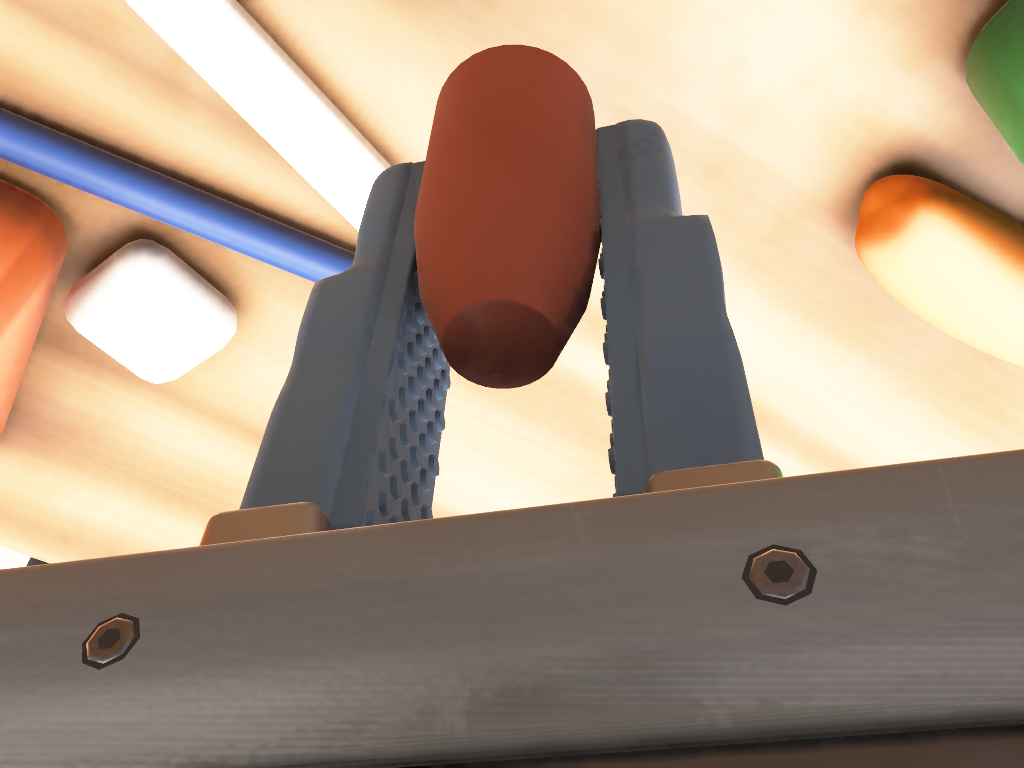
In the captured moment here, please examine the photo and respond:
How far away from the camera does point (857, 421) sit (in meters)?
0.285

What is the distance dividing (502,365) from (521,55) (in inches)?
2.26

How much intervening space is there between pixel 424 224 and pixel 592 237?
22 mm

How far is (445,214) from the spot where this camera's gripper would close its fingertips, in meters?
0.039

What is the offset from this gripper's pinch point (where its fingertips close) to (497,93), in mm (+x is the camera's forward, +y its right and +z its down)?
(-21, -4, -10)

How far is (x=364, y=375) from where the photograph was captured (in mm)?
110

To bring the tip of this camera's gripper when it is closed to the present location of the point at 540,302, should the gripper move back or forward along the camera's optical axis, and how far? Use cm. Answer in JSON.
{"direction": "back", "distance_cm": 4.5}

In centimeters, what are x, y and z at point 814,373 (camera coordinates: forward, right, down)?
(27.3, 8.9, -0.3)

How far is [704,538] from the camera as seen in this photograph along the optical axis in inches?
2.59

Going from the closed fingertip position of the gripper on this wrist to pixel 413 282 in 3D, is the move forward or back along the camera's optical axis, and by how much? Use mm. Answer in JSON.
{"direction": "back", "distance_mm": 26}

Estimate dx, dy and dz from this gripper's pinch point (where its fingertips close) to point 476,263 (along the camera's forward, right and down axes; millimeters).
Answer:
(-43, -7, 17)

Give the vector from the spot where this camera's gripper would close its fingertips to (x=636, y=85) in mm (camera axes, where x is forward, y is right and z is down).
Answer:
(63, 26, -38)

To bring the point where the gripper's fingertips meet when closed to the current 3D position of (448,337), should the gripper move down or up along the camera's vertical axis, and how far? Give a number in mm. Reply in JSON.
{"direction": "down", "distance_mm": 25}

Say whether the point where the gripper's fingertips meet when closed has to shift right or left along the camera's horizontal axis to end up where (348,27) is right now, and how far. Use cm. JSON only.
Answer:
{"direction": "left", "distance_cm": 3.9}

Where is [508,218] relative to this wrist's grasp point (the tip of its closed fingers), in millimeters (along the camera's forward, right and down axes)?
(-41, -3, 11)

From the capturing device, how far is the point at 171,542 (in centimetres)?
34.3

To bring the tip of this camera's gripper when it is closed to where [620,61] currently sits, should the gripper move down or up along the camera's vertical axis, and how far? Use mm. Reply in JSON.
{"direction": "up", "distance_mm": 43}

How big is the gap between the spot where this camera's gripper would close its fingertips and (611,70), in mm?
76

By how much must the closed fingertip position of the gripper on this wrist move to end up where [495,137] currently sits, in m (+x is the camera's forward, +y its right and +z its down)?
(-0.031, -0.005, -0.001)

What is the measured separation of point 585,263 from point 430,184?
0.078 feet
